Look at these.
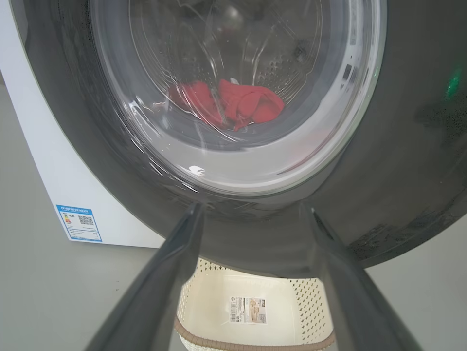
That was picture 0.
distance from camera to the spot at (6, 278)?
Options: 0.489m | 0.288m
0.489m

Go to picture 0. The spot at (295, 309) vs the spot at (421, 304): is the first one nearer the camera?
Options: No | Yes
Yes

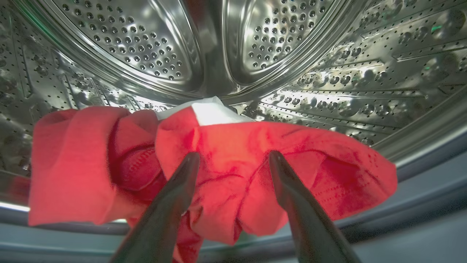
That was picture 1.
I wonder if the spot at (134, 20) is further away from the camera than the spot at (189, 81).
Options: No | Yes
No

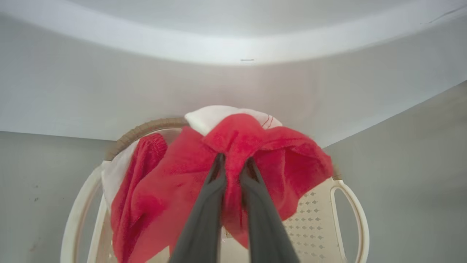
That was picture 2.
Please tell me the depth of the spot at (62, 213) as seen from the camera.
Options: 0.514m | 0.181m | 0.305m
0.181m

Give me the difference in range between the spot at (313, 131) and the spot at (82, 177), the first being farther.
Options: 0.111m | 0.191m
0.111m

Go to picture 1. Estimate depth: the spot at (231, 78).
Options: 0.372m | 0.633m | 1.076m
0.372m

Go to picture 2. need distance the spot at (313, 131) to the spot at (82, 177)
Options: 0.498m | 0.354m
0.354m

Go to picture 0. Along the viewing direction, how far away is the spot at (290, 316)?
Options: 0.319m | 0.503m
0.503m

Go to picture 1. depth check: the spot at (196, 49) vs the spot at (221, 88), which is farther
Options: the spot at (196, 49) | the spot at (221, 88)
the spot at (221, 88)

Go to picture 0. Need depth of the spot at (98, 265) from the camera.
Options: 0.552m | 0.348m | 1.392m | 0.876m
0.552m

